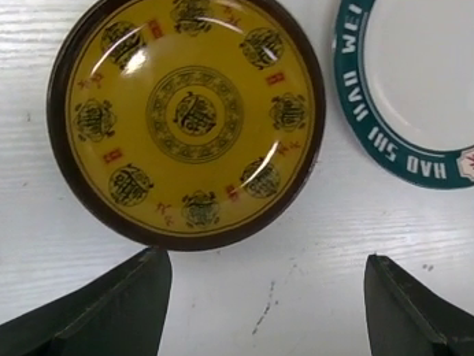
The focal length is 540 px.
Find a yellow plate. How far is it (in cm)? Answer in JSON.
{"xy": [185, 95], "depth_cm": 29.8}
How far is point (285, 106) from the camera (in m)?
0.32
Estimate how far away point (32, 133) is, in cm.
29.0
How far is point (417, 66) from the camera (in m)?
0.34
